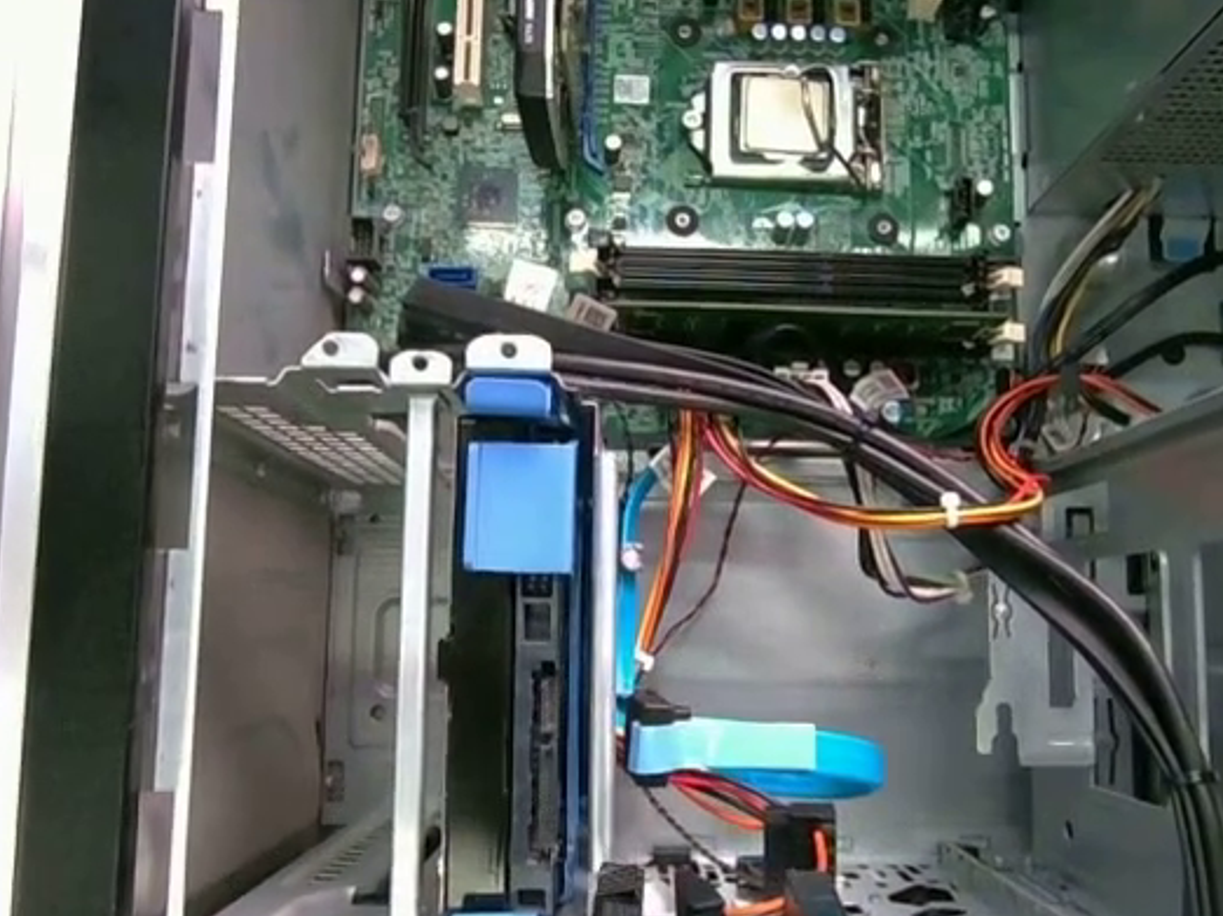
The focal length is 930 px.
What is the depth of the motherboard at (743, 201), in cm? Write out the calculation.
True size ≈ 24.5 cm
Edges: (352, 201), (1017, 201)
Size in the image = 1017 - 352 = 665 px
Distance from the camera = focal length * true size / size in the image = 930 * 24.5 / 665 = 34.3 cm
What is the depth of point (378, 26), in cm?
34.1
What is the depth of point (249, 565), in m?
0.257
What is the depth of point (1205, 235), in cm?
35.6
